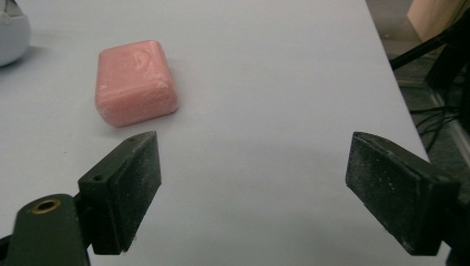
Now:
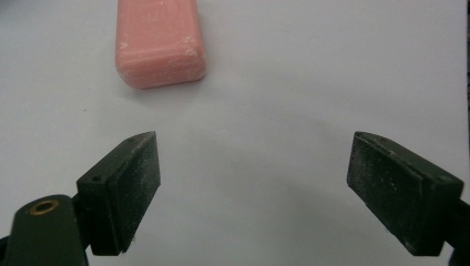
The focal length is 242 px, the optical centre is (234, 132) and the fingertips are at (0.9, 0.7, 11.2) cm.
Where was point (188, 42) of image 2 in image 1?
[160, 78]
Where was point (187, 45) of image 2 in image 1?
[159, 80]
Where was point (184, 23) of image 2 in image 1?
[155, 66]
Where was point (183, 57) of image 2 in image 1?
[156, 89]
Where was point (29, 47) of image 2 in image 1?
[14, 110]
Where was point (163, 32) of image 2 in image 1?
[137, 74]
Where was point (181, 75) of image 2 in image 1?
[155, 108]
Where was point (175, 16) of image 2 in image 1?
[147, 62]
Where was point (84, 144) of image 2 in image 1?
[63, 181]
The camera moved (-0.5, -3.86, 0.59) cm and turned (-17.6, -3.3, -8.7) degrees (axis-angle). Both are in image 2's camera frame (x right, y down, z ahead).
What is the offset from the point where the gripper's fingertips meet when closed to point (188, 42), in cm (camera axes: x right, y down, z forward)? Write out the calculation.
Same point in image 1: (160, 78)
Lens distortion: small
Corrected for the turn = (160, 78) rotated by (17.6, 3.3, 8.7) degrees = (182, -18)
Parallax in y = -18 - 42 = -60 px
Pixels from centre = -18 - 132 = -150 px
Depth = (focal length * move down - pixels from centre * move ahead) / parallax = (242 * (-3.86) - (-150) * 0.59) / (-60) = (-934.12 - (-88.5)) / (-60) = -845.62 / (-60) = 14.1 cm
Right of the camera = (x - centre x) * depth / focal length = (188 - 234) * 14.1 / 242 = -2.7 cm
Down from the camera = (y - centre y) * depth / focal length = (42 - 132) * 14.1 / 242 = -5.2 cm
From the fingertips = (right, down, depth) - fingertips = (-2.7, -5.2, 14.1) - (0.9, 0.7, 11.2) = (-3.6, -5.9, 2.9) cm
Between the fingers? no
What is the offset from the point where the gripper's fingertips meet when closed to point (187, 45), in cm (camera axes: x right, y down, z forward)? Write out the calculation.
Same point in image 1: (159, 80)
Lens distortion: small
Corrected for the turn = (159, 80) rotated by (17.6, 3.3, 8.7) degrees = (181, -16)
Parallax in y = -16 - 45 = -61 px
Pixels from centre = -16 - 132 = -148 px
Depth = (focal length * move down - pixels from centre * move ahead) / parallax = (242 * (-3.86) - (-148) * 0.59) / (-61) = (-934.12 - (-87.32)) / (-61) = -846.8 / (-61) = 13.9 cm
Right of the camera = (x - centre x) * depth / focal length = (187 - 234) * 13.9 / 242 = -2.7 cm
Down from the camera = (y - centre y) * depth / focal length = (45 - 132) * 13.9 / 242 = -5.0 cm
From the fingertips = (right, down, depth) - fingertips = (-2.7, -5.0, 13.9) - (0.9, 0.7, 11.2) = (-3.6, -5.7, 2.7) cm
Between the fingers? no
